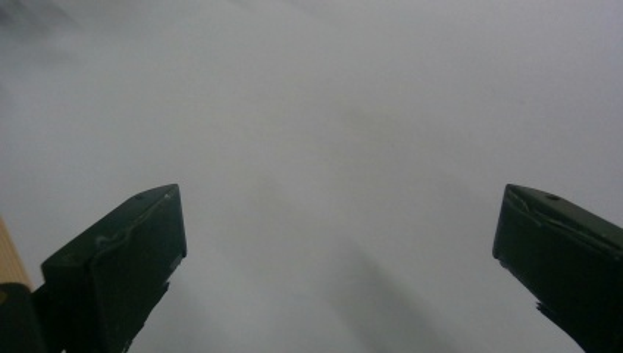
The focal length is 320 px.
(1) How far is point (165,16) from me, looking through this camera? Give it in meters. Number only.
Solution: 0.274
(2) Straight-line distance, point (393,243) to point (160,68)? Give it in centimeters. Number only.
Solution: 20.8
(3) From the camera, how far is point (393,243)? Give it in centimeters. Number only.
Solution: 15.6
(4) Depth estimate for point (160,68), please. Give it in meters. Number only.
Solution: 0.239
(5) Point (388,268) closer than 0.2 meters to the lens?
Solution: yes
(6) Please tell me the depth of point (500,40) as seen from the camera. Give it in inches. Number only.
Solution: 9.0
